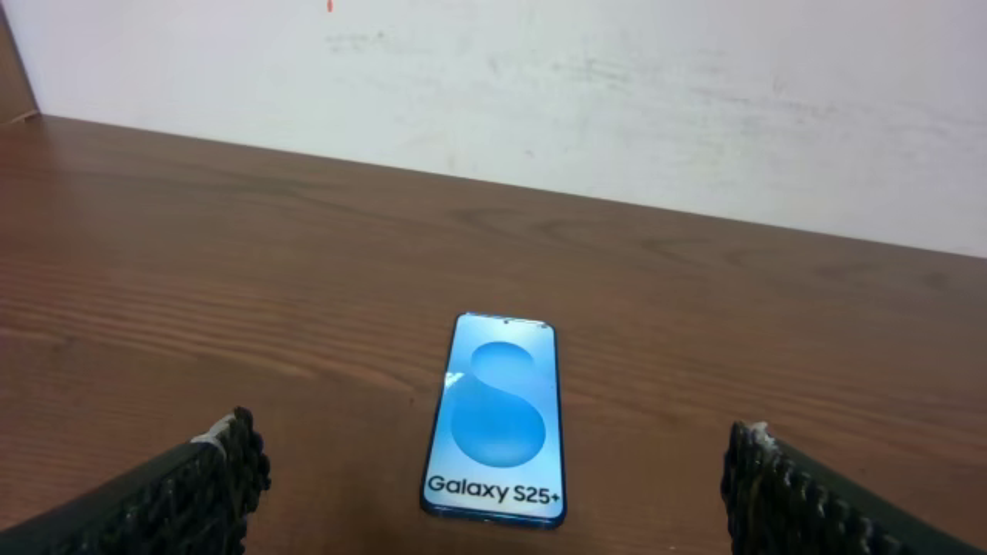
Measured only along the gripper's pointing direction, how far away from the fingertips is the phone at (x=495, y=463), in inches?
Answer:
5.0 in
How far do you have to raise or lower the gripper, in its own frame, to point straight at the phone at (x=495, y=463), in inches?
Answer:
5.4 in down
